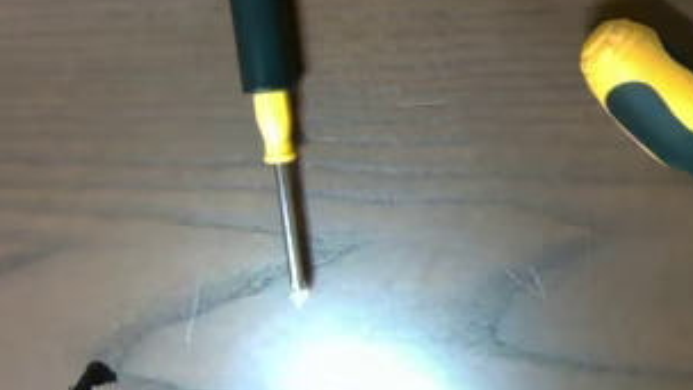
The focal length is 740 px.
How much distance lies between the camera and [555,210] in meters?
0.248

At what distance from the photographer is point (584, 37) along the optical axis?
0.237 m

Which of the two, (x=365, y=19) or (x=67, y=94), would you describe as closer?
(x=365, y=19)

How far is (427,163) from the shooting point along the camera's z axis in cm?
25.5

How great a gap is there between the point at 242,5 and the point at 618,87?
0.395 feet

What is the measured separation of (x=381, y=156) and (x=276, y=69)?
0.046 metres

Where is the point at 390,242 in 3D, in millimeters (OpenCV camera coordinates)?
(16, 17, 262)

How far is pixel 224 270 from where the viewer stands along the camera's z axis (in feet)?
0.906

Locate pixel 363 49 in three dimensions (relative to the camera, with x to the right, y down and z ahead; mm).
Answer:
(7, -49, 253)

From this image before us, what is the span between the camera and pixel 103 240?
0.931 ft

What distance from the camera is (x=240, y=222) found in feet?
0.893

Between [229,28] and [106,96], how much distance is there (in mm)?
51

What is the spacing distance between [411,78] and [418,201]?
42 mm

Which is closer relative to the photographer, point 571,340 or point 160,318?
point 571,340

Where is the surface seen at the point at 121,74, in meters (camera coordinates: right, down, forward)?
(-0.076, -0.042, 0.272)

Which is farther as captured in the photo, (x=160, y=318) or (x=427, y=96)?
(x=160, y=318)

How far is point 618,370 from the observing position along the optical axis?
25.2 cm

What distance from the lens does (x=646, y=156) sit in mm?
238

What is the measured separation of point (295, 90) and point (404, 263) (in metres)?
0.071

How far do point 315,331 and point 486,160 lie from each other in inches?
3.45

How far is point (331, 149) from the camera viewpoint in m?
0.261
